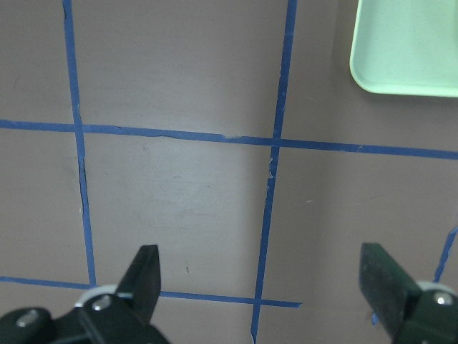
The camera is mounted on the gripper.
Q1. What horizontal-and-vertical displacement aligns the gripper with the mint-green tray located at (404,48)? Roughly is fine.
A1. Right 17 centimeters, then up 13 centimeters.

Q2. 40 centimeters forward along the gripper axis — would that still leave it short of the mint-green tray located at (404,48)? (yes/no)
A2. No.

